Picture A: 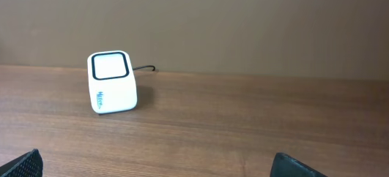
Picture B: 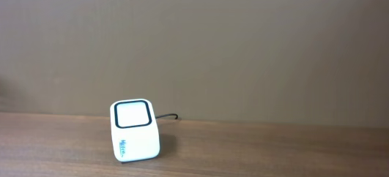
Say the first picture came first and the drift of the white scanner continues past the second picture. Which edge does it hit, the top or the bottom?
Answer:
the bottom
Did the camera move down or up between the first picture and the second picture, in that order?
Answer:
up
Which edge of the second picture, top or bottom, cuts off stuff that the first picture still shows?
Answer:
bottom
